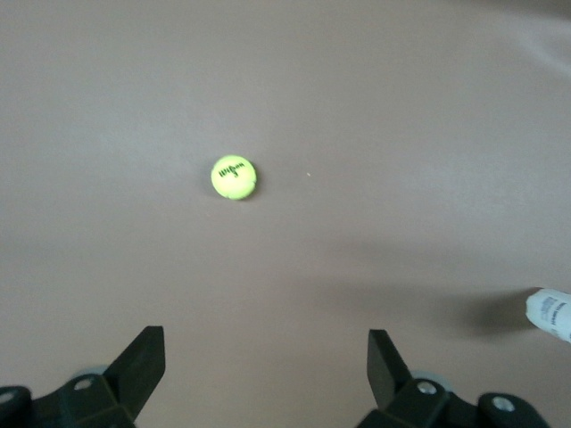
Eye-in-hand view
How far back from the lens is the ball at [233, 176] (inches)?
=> Roughly 20.4 inches
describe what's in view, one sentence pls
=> A yellow-green tennis ball sits on a plain greyish surface, with a white cylindrical object partly cut off at the right edge and two black gripper fingers at the bottom.
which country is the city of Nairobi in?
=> Kenya
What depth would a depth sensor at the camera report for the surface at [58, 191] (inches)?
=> Roughly 22.6 inches
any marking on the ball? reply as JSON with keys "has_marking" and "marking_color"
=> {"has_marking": true, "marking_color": "black"}
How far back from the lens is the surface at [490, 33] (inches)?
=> Roughly 22.6 inches
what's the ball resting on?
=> a plain greyish surface
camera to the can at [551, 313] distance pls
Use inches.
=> Roughly 21.4 inches
